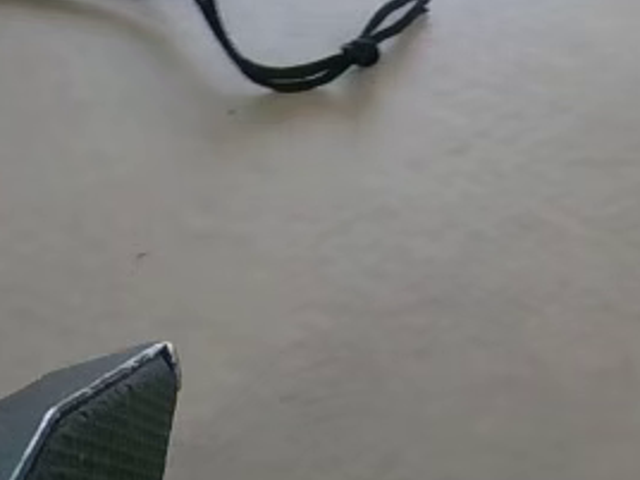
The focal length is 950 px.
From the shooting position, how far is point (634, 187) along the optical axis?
174 mm

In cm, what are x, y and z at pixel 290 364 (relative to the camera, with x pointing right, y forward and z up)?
(-0.4, 14.8, -2.0)

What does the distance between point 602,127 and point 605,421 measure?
68 mm

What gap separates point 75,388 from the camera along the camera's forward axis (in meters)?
0.080

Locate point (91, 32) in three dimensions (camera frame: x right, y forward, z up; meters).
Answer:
(-0.045, 0.198, 0.041)

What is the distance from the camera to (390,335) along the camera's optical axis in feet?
0.498

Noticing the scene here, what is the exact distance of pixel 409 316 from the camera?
0.154 m

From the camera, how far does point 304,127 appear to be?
0.183 m

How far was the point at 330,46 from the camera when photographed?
19.7 cm

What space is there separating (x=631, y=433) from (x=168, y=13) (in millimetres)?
126

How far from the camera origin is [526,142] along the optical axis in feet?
0.594

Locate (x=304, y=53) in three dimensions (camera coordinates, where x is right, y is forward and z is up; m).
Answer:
(-0.003, 0.193, 0.037)

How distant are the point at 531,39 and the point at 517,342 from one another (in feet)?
0.255

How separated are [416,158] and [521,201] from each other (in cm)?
2.1

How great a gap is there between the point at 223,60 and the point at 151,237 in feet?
0.159

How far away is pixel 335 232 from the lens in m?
0.166

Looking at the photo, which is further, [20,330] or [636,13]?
[636,13]

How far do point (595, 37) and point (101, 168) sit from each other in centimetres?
10.6

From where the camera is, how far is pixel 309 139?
0.181 meters
